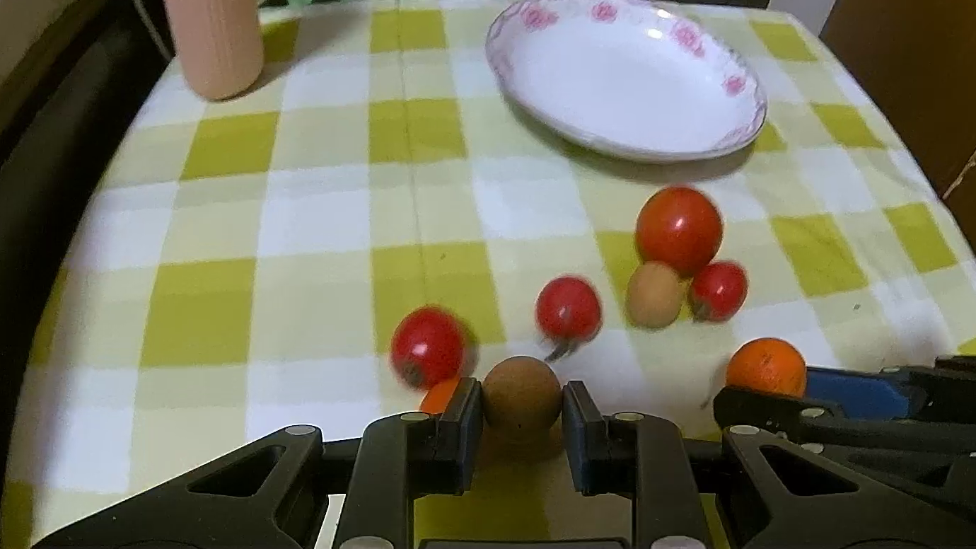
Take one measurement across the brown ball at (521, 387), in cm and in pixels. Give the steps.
Actual span ≈ 2.5 cm
Endpoints: (519, 356), (525, 442)
Span in the image = √((525 - 519)² + (442 - 356)²) = 86 px
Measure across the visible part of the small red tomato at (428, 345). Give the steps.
Actual span ≈ 3.0 cm
Endpoints: (391, 362), (462, 332)
Span in the image = √((462 - 391)² + (362 - 332)²) = 77 px
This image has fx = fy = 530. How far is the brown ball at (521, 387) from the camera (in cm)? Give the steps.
Depth = focal length × actual span / span in the image = 530 × 2.5 / 86 = 15.4 cm
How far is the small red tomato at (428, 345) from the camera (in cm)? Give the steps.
Depth = focal length × actual span / span in the image = 530 × 3.0 / 77 = 20.6 cm
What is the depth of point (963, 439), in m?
0.09
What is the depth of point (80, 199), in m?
0.23
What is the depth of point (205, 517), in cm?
6.0
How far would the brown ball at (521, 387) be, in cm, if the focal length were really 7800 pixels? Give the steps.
Depth = focal length × actual span / span in the image = 7800 × 2.5 / 86 = 226.7 cm
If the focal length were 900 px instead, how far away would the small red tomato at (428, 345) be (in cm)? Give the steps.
Depth = focal length × actual span / span in the image = 900 × 3.0 / 77 = 35.1 cm
